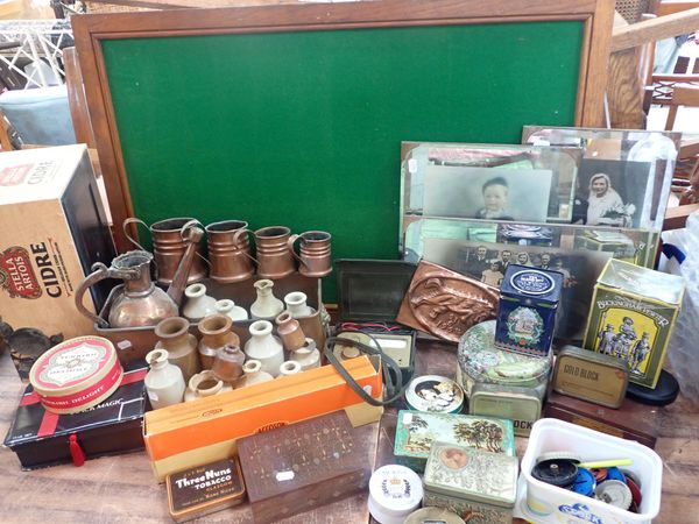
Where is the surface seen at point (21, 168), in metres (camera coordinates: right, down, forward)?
(-0.65, -0.19, 1.04)

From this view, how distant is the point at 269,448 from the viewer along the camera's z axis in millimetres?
812

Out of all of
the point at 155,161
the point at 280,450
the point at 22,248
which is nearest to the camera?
the point at 280,450

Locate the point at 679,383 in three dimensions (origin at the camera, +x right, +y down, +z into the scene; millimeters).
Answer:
(623, 229, 987)

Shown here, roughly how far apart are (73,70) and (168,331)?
1.13 meters

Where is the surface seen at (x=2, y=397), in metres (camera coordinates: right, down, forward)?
(-0.70, 0.27, 1.05)

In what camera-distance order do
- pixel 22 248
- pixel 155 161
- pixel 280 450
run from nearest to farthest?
1. pixel 280 450
2. pixel 22 248
3. pixel 155 161

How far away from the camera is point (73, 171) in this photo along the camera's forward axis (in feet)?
3.43

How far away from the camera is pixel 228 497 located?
0.78 metres

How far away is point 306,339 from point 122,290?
0.39 m

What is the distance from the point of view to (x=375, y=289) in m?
1.15

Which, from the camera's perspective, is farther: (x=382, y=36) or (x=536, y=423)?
(x=382, y=36)

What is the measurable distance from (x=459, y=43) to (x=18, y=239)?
902 millimetres

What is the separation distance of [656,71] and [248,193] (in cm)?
313

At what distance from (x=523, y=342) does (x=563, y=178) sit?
1.11 ft

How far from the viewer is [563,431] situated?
0.81 meters

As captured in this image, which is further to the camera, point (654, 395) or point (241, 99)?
point (241, 99)

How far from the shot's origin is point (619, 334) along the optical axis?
0.90 meters

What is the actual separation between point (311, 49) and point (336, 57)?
0.05m

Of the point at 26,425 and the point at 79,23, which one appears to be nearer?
the point at 26,425

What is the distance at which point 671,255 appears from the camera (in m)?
1.11

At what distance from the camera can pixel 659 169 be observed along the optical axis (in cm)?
98

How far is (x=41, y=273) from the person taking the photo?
0.99 meters
